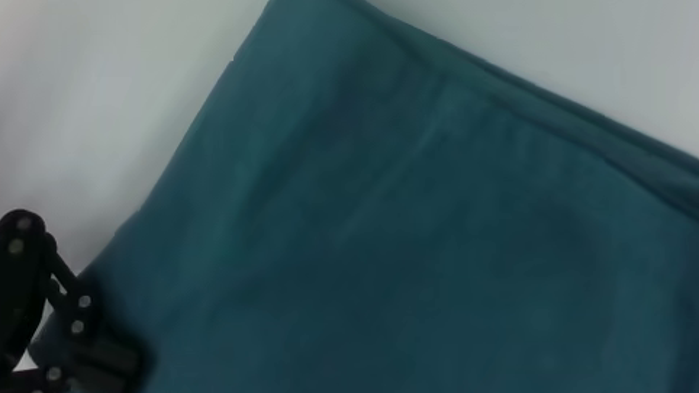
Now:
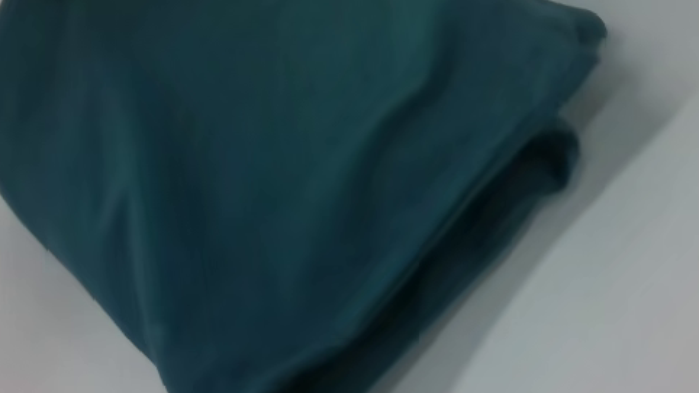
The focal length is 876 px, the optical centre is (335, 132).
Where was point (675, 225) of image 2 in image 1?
[656, 105]
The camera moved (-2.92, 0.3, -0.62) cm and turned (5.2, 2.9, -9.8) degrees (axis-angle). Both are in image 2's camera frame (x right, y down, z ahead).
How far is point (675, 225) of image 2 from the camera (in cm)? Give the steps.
Match in image 1: (656, 105)
Lens distortion: small
Without the rotation = (656, 105) rotated by (-5.2, -2.9, 9.8) degrees = (601, 235)
Shift in x = 601 − 675 = -74 px
Pixels from centre = 601 − 335 = 266 px
Depth = (focal length × move right − pixels from centre × move ahead) / shift = (876 × (-2.92) − 266 × (-0.62)) / (-74) = (-2557.92 − (-164.92)) / (-74) = -2393 / (-74) = 32.3 cm
